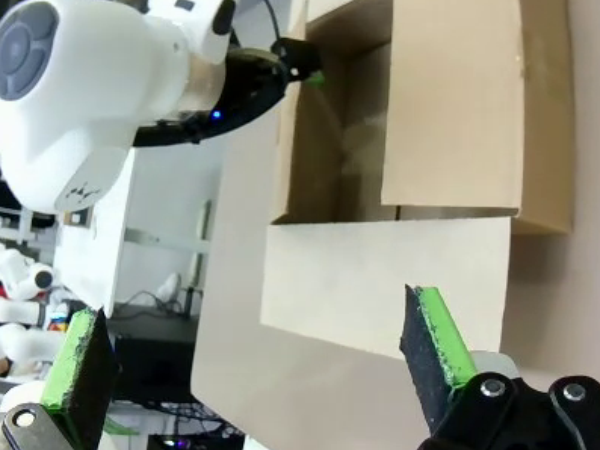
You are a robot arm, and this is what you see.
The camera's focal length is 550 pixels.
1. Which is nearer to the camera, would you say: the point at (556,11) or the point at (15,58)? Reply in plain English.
The nearer one is the point at (15,58).
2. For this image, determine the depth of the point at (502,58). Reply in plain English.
420 millimetres, roughly.
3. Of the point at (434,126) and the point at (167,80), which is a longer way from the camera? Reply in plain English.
My answer is the point at (434,126).
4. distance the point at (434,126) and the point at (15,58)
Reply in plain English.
roughly 333 millimetres
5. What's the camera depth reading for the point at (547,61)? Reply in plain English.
About 435 millimetres.
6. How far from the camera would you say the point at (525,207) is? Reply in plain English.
Around 404 millimetres.
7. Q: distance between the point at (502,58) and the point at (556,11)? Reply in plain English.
Just about 108 millimetres.
